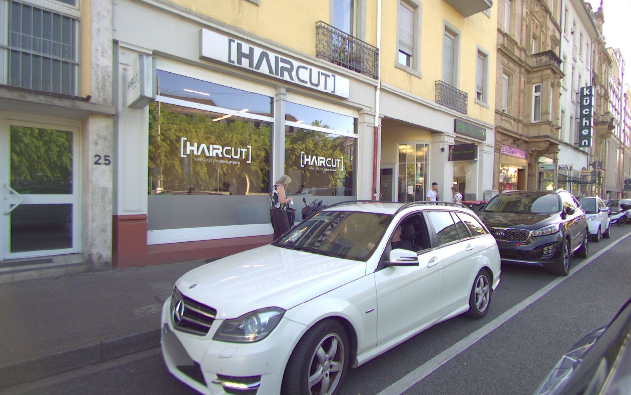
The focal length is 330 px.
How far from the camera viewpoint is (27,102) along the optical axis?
4627 mm

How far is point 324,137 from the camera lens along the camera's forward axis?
13.1 metres

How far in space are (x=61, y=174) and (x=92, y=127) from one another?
3.80ft

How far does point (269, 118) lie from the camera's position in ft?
24.7

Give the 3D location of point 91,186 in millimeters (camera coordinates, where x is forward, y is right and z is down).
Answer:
(5154, -3473, -110)

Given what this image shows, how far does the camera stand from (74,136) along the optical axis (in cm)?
568

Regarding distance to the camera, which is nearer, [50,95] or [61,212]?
[50,95]

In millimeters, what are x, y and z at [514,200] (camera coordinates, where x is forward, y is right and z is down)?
(8418, 5255, 182)

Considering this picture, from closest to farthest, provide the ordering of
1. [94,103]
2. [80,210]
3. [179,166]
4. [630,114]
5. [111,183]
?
1. [94,103]
2. [111,183]
3. [80,210]
4. [179,166]
5. [630,114]

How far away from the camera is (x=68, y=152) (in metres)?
5.63

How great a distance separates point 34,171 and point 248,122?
743 cm

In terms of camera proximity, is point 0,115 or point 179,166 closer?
point 0,115

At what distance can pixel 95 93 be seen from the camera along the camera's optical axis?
16.8 feet

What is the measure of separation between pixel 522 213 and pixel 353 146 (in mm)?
4526

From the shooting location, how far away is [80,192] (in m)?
5.74

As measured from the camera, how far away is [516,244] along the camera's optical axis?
6.27m

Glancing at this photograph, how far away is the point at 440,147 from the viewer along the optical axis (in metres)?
12.7

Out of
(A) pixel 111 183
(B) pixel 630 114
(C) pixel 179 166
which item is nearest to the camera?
(A) pixel 111 183

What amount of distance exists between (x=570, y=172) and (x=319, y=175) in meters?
22.6

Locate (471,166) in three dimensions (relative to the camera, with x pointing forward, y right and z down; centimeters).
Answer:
(1531, 753, -123)

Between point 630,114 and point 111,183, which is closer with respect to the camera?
point 111,183

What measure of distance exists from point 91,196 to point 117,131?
1.11 meters

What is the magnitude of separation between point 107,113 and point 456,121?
12.0m
